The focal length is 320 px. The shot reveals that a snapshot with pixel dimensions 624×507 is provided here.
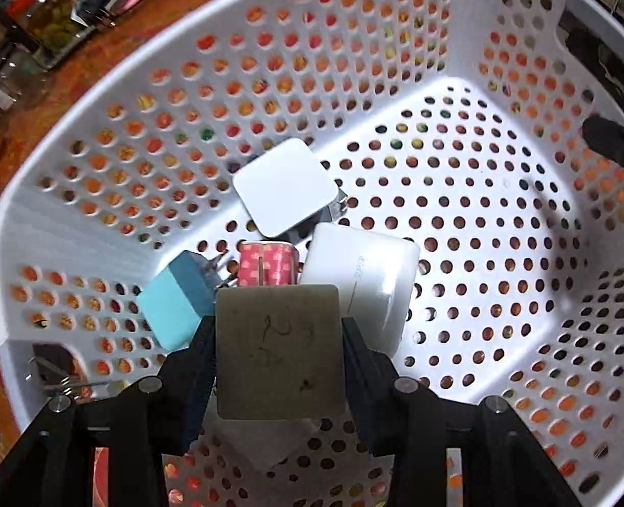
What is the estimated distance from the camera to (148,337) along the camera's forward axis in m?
0.160

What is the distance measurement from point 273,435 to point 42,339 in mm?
119

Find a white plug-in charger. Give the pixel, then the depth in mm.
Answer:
[279, 354], 103 mm

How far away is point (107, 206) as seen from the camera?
0.435 feet

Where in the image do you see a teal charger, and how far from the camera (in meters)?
[176,303], 0.157 meters

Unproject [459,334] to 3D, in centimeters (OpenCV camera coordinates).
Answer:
(8.4, 4.6, 16.0)

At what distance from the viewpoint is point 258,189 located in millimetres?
162

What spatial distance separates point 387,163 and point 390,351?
114mm

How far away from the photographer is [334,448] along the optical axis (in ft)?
0.514

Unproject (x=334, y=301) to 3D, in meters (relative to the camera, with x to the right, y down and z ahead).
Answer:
(0.008, 0.017, 0.112)

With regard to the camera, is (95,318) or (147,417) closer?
(147,417)

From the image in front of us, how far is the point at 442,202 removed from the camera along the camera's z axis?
17.9cm

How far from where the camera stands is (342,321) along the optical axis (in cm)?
11.4

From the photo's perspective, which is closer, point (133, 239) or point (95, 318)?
point (95, 318)

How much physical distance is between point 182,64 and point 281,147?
0.075m

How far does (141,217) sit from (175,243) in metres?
0.038

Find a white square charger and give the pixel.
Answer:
(284, 188)

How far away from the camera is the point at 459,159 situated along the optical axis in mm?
180

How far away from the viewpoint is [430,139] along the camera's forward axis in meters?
0.185

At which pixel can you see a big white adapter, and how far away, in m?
[368,274], 0.144 m

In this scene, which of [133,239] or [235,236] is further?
[235,236]
